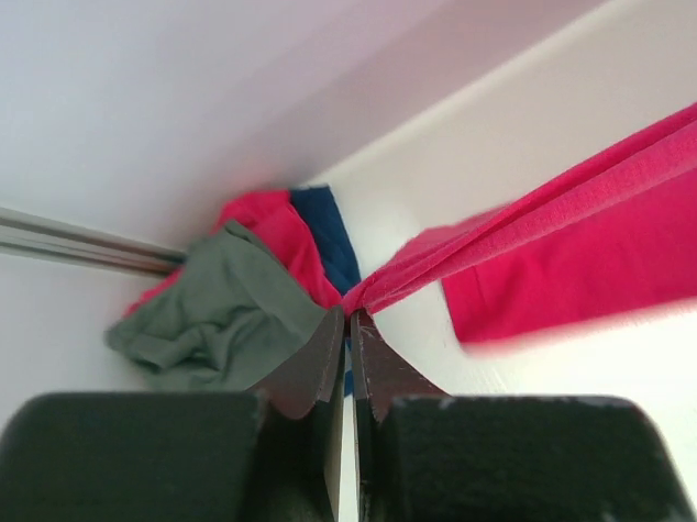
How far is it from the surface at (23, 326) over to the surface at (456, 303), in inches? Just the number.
15.9

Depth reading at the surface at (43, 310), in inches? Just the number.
15.7

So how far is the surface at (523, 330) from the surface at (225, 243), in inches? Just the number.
11.6

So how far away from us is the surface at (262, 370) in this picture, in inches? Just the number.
16.1

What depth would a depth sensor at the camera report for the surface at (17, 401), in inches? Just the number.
13.5

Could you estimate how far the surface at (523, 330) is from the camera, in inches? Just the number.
16.3

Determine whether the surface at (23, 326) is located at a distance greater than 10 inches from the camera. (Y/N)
Y

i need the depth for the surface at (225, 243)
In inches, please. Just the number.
15.7

